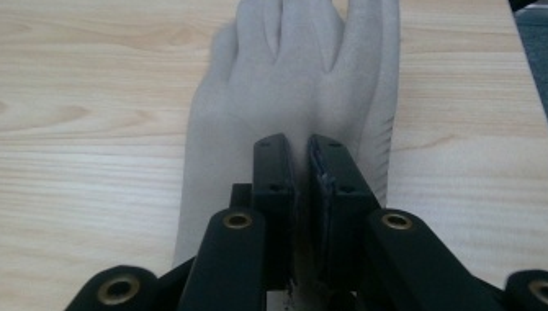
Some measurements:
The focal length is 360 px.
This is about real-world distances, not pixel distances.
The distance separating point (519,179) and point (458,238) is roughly 40 mm.
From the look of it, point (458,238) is 141 mm from the camera.
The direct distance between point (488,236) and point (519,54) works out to 105 mm.
